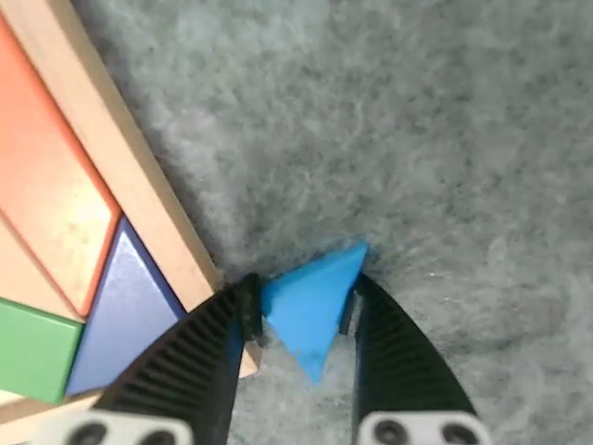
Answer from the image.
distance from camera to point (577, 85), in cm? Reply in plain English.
It's about 10.5 cm away.
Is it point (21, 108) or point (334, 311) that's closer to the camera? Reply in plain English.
That would be point (21, 108).
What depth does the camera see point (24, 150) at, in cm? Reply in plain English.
11.1 cm or so.
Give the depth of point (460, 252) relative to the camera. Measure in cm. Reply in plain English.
Looks like 12.9 cm.
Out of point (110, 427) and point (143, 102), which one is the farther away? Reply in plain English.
Point (143, 102), it's more distant.
